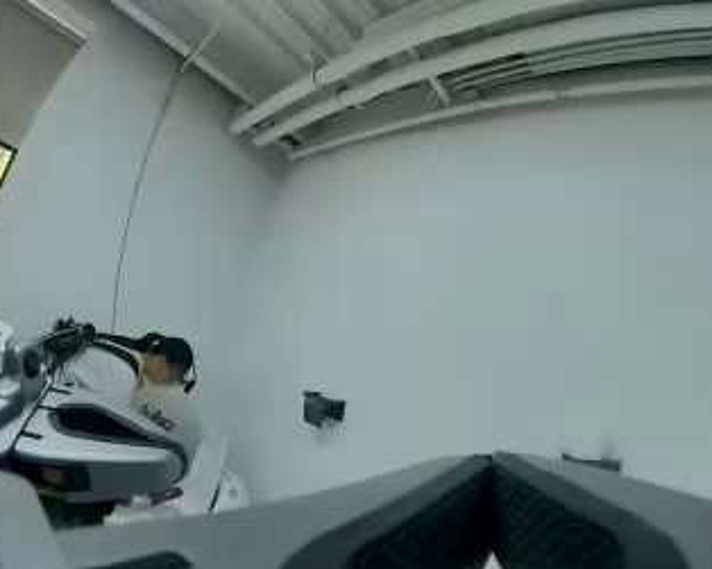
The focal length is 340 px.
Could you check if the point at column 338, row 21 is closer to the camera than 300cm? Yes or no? yes
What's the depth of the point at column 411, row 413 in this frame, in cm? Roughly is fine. 122cm
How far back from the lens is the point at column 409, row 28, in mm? 1157mm
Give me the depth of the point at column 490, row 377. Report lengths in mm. 1040mm
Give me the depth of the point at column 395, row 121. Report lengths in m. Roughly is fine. 1.74m
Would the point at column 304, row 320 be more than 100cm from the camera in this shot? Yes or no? yes
